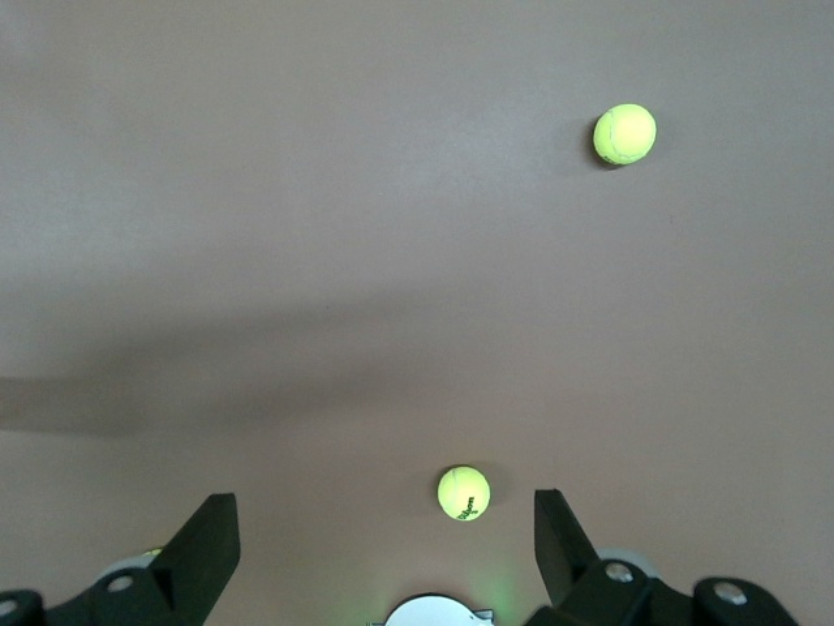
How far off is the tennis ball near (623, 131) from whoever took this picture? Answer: About 55.5 cm.
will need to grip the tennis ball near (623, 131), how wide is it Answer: I'd put it at 6.4 cm.
